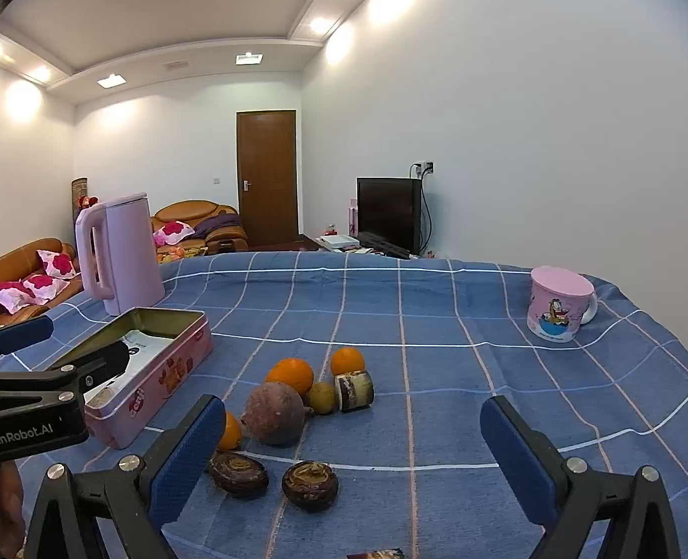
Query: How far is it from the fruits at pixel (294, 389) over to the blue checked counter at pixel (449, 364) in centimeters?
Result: 17.9 cm
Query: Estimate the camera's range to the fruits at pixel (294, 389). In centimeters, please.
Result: 23.1 cm
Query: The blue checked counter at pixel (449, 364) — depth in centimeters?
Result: 31.7 cm
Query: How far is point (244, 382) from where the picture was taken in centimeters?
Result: 29.6 cm
